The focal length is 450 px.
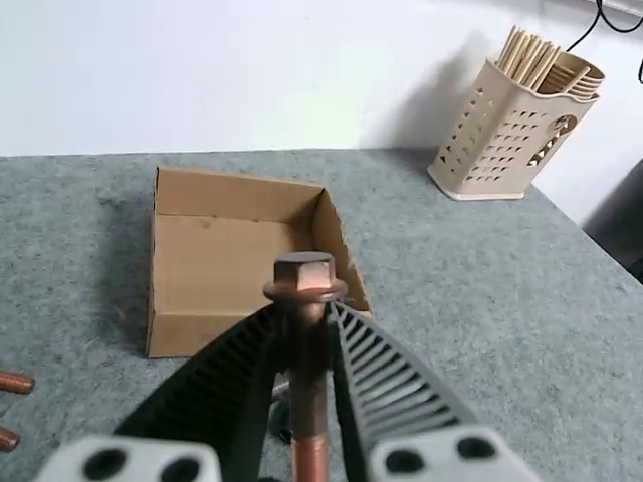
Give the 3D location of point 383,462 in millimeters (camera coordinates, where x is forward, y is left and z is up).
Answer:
(69, -10, -34)

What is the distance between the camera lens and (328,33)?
0.470 m

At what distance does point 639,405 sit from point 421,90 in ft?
1.370

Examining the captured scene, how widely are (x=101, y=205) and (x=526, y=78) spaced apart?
18.76 inches

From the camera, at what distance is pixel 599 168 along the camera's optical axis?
3.036 ft

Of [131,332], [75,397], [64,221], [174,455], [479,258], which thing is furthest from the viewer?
[479,258]

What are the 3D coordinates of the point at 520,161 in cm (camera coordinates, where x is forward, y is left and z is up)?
(58.1, -25.6, 10.1)

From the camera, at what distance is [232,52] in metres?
0.438

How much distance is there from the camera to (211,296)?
0.363 metres

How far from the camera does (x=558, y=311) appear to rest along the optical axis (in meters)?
0.481

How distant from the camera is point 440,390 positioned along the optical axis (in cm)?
8.4

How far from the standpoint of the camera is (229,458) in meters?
0.075

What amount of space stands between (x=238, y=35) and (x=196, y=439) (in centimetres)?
42.0

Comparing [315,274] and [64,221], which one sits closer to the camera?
[315,274]

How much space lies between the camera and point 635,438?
15.21 inches

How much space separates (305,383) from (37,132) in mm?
402

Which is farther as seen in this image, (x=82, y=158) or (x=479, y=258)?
(x=479, y=258)

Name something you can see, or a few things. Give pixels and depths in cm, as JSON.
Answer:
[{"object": "copper bolt", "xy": [304, 276], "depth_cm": 11.3}]
